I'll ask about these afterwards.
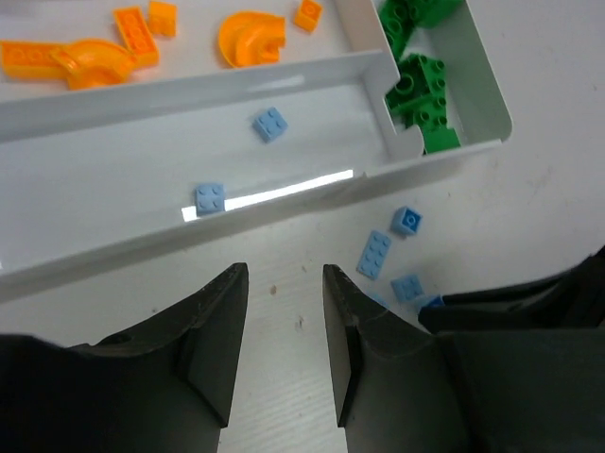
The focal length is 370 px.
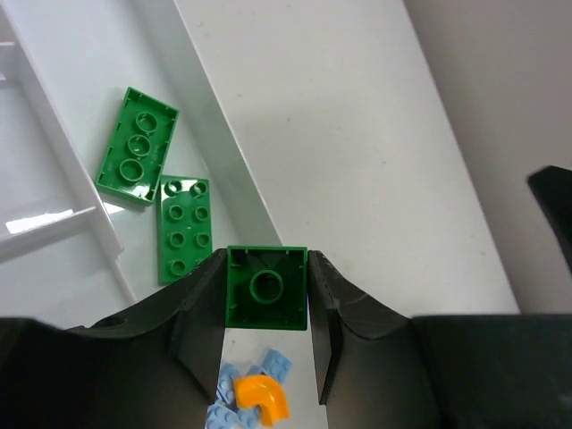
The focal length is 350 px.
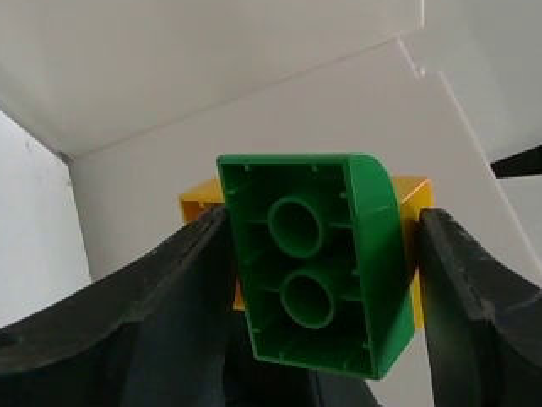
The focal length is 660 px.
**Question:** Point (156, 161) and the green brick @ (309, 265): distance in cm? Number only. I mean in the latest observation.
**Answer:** 84.6

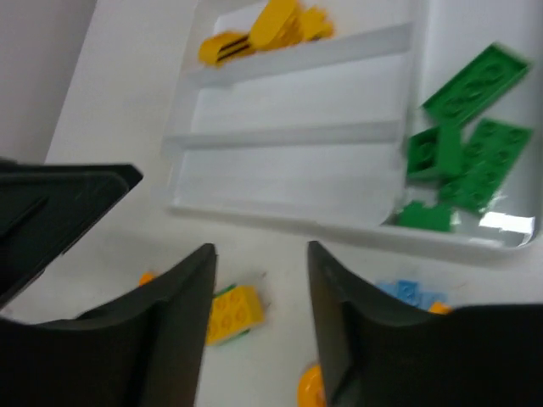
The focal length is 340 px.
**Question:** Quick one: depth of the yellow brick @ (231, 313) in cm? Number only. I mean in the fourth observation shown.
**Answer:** 27.2

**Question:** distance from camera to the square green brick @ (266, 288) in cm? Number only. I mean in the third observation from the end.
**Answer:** 14.4

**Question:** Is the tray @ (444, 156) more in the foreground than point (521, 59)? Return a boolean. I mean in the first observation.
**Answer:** true

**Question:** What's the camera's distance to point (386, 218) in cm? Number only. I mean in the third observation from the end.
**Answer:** 34.8

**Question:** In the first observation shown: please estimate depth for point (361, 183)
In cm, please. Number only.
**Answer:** 24.0

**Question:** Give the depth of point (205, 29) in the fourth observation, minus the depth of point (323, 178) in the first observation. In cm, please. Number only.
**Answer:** 16.2

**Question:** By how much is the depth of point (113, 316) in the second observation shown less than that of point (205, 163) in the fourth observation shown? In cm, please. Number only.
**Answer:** 30.0

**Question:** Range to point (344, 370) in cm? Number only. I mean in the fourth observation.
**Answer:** 5.5

